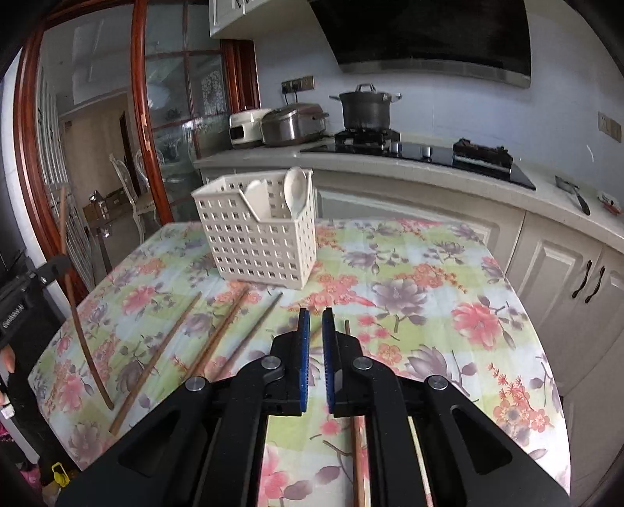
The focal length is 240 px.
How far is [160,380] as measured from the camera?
0.213 meters

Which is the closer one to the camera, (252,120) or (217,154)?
(252,120)

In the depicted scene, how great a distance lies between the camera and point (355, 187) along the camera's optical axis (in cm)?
71.9

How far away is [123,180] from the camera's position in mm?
1778

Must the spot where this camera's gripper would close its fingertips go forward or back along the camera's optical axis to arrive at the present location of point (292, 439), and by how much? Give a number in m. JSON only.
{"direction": "forward", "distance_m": 0.037}

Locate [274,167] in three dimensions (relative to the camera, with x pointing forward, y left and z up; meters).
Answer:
(0.862, 0.148, 0.342)

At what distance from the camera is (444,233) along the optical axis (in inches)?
17.60

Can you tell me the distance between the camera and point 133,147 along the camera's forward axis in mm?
3481

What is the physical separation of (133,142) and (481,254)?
5.513 meters

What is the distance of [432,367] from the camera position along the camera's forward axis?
0.212 metres

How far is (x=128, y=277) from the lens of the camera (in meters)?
0.399

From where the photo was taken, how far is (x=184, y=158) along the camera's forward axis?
129.8 cm

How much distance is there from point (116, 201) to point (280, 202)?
19.551 feet

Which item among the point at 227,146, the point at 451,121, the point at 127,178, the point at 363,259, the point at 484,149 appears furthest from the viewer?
the point at 127,178

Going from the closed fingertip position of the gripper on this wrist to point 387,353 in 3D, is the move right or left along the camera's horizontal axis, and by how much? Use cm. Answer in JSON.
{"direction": "right", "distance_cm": 7.9}

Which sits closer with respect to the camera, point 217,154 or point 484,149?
point 484,149

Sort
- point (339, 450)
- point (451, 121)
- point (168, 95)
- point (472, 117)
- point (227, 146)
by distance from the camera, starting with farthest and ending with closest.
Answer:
point (227, 146) > point (168, 95) > point (451, 121) > point (472, 117) > point (339, 450)

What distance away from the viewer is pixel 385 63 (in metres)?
0.787

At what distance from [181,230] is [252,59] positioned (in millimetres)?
1488

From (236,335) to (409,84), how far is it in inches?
48.12

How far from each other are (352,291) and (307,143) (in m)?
0.983

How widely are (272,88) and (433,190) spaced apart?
1.355m

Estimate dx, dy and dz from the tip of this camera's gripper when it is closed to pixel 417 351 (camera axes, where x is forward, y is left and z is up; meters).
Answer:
(0.104, -0.113, -0.066)

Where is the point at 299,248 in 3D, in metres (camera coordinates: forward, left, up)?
(0.302, 0.017, 0.012)

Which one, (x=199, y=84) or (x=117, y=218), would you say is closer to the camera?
(x=199, y=84)

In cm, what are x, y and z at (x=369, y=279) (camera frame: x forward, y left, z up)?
(34.6, -8.1, -3.2)

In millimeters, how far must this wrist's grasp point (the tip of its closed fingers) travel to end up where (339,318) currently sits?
166
